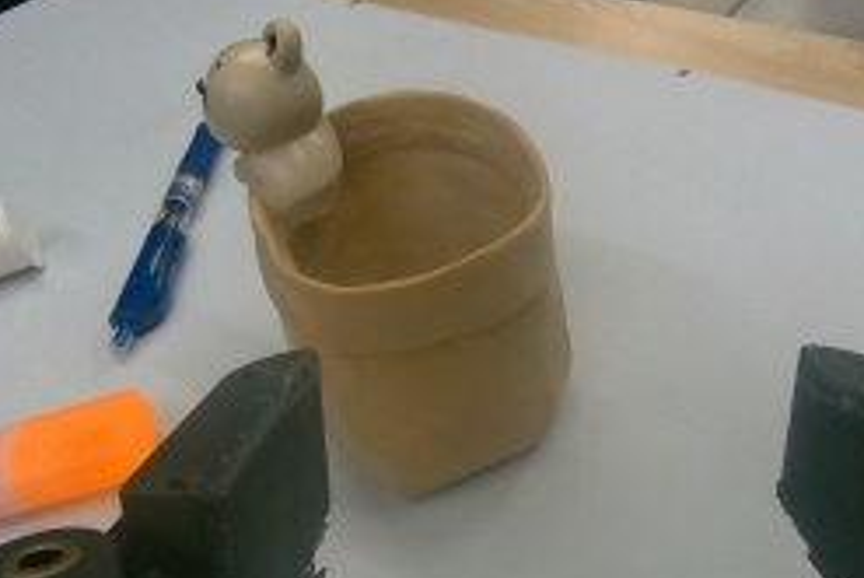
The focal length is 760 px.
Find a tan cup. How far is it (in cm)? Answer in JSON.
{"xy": [414, 281], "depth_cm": 14.7}
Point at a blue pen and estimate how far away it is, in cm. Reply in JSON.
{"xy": [141, 310], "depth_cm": 25.6}
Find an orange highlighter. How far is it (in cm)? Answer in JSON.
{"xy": [57, 457], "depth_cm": 20.5}
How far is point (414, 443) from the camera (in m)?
0.18
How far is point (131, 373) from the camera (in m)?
0.25
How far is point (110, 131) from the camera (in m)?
0.35
